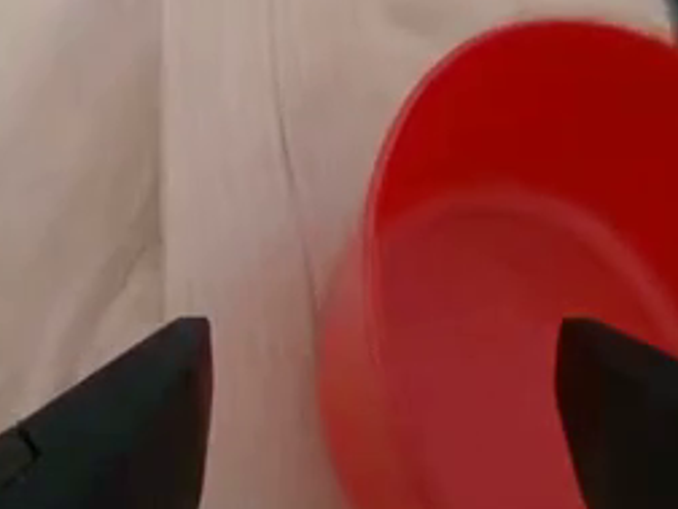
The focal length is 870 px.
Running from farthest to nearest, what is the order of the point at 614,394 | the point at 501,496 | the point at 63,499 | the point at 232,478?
the point at 501,496, the point at 232,478, the point at 614,394, the point at 63,499

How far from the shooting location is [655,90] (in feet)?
0.559

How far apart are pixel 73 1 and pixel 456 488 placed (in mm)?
119

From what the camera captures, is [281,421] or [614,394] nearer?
[614,394]

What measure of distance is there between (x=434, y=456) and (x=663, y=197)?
0.075 m

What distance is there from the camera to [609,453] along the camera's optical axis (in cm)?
9.4

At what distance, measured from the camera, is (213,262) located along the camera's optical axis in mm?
160

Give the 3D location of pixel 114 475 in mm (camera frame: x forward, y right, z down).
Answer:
(70, -18, 18)

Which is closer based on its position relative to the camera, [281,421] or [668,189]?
[281,421]

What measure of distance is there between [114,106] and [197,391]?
83mm

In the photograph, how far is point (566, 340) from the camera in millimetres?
106

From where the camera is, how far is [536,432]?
176mm

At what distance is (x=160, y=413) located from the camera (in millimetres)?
82

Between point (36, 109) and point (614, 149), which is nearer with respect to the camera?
point (36, 109)

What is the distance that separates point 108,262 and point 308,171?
46 millimetres

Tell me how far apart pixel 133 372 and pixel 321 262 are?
8.5cm

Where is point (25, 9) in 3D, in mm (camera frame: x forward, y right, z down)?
(162, -60, -47)

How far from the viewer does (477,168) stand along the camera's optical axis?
0.606 feet

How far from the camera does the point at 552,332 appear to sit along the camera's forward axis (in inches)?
7.36

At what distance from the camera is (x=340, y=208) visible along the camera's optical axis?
177mm

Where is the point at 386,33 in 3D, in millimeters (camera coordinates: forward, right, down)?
(200, 11, -51)

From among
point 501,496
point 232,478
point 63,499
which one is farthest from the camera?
point 501,496

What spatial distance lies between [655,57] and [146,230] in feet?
0.330
